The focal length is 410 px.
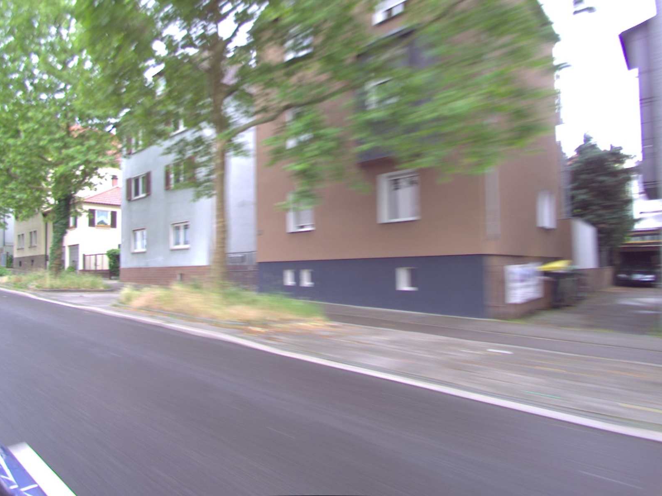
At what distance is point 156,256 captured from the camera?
22.6 meters

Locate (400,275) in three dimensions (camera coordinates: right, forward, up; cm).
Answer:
(210, 1260, -82)

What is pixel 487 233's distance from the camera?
35.7 feet

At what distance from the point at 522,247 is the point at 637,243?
17.4 m

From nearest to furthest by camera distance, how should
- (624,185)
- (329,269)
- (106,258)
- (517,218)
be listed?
1. (517,218)
2. (329,269)
3. (624,185)
4. (106,258)

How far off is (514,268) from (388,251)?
3.93m

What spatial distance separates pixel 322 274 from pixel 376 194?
345 cm

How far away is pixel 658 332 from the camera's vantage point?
30.5 feet

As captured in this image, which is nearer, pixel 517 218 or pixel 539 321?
pixel 539 321

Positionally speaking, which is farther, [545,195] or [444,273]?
[545,195]

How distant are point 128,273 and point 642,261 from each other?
31.2 metres

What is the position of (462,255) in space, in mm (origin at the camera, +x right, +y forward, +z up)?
(3592, 11335, -189)

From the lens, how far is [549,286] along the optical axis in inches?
521

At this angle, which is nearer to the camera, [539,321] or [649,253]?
[539,321]

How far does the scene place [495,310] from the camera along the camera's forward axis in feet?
36.5

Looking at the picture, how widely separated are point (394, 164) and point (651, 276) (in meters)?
19.7

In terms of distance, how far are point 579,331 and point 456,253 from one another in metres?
3.39

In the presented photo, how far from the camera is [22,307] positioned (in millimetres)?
11947

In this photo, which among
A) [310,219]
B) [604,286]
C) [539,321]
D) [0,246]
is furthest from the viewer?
[0,246]

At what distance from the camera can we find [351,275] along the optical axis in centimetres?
1376

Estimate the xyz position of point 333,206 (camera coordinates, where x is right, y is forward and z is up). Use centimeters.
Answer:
(7, 1431, 140)

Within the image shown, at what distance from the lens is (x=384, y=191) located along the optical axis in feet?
43.2

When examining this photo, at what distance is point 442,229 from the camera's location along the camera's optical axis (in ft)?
38.5
